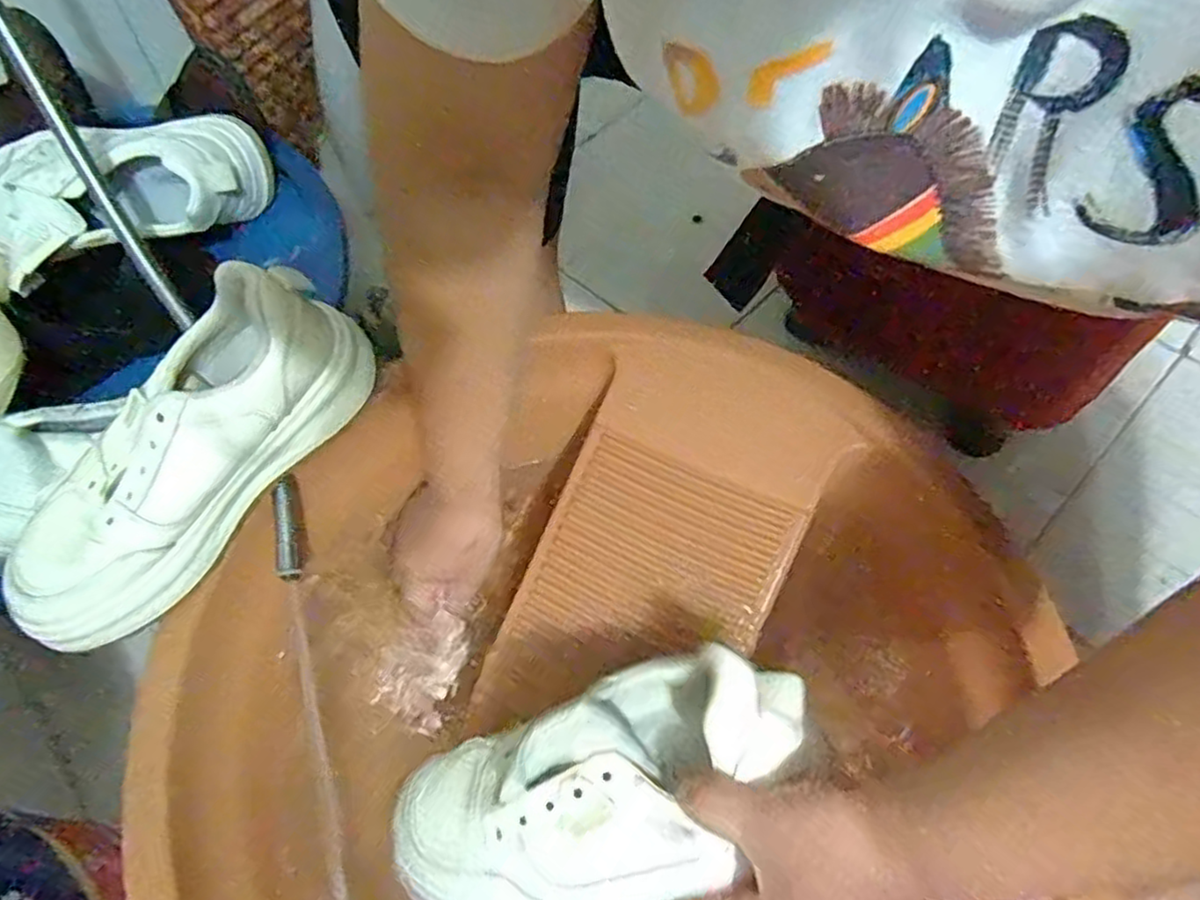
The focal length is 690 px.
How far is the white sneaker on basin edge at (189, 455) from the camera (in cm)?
40.1
